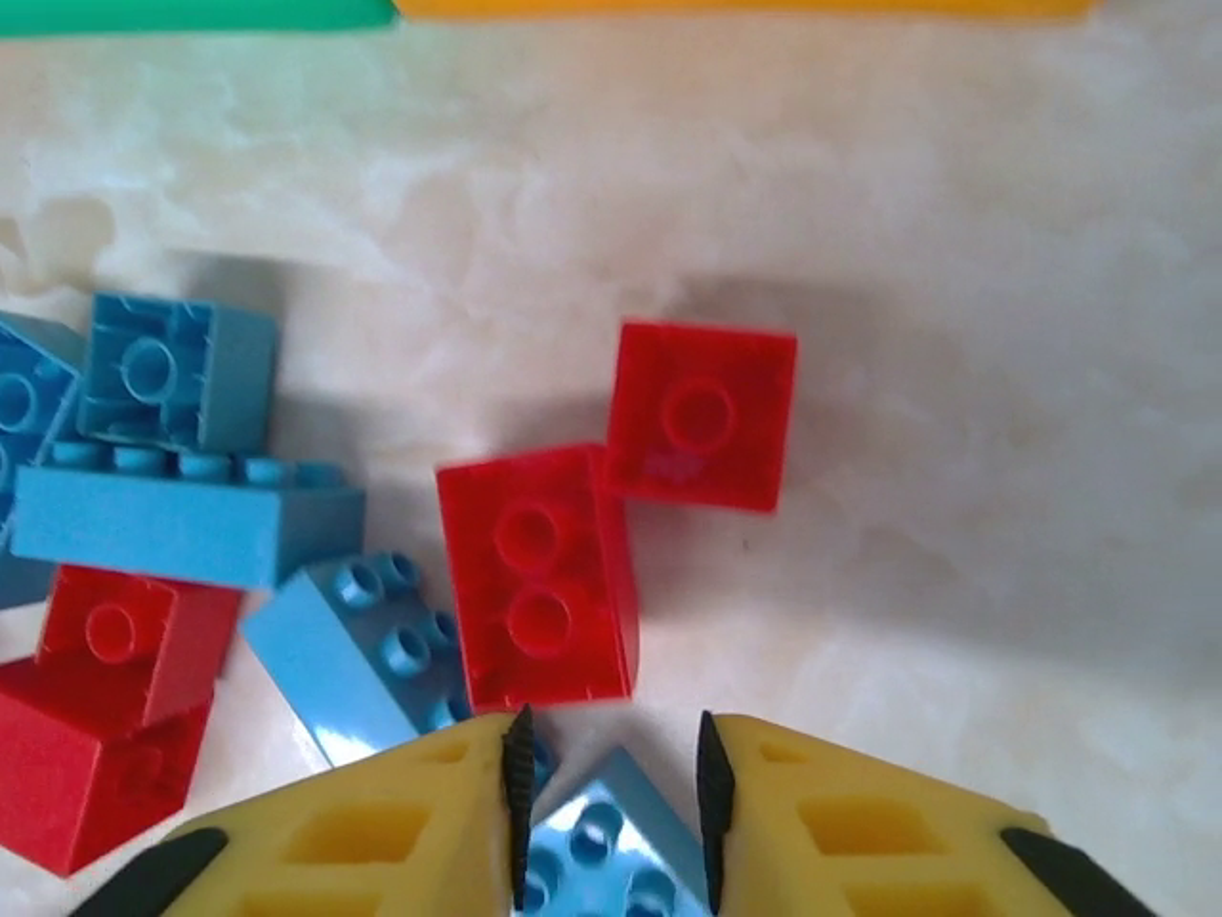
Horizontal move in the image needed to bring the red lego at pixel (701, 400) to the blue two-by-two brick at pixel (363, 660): left.
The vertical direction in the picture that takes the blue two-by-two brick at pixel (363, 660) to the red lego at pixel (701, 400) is up.
